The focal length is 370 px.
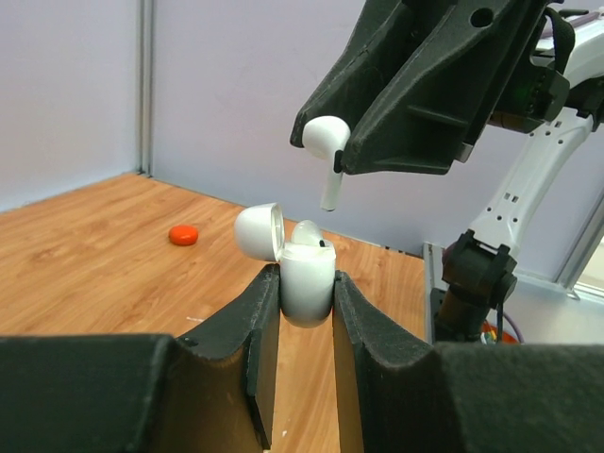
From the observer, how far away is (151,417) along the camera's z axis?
3.6cm

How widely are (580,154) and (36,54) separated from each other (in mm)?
995

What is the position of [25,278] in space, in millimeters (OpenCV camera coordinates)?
(-370, 64, 476)

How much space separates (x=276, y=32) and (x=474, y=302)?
64.7cm

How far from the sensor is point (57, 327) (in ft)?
1.358

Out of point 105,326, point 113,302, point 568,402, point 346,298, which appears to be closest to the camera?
point 568,402

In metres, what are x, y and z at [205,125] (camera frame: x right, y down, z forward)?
(-0.247, -0.250, 0.884)

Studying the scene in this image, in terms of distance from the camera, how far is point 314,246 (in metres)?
0.133

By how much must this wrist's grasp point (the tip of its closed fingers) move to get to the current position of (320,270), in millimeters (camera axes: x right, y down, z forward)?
(5, -5, -23)

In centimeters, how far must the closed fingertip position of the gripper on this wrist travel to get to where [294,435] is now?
27.0

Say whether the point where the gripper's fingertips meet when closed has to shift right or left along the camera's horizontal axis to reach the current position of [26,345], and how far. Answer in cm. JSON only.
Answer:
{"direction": "left", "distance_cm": 2.6}

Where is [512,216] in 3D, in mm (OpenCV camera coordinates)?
(260, -17, 463)

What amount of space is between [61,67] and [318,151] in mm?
758

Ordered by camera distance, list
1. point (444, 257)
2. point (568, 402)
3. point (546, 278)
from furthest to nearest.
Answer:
point (546, 278) → point (444, 257) → point (568, 402)

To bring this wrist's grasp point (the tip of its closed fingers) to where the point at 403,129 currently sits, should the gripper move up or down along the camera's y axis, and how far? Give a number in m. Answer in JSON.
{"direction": "up", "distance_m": 0.057}

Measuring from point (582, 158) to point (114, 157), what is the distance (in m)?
0.993

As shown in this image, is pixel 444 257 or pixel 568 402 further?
pixel 444 257

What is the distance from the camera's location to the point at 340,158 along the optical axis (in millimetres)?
123

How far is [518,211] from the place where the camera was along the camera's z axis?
461mm

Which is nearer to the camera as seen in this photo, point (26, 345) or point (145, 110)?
point (26, 345)

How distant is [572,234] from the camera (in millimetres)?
747

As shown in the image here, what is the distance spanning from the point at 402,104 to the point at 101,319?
0.443 metres

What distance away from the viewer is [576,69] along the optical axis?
13.78 inches

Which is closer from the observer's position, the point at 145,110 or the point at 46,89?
the point at 46,89

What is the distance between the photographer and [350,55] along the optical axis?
0.468 feet

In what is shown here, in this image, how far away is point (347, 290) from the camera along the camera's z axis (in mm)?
114

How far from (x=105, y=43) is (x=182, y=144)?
0.860ft
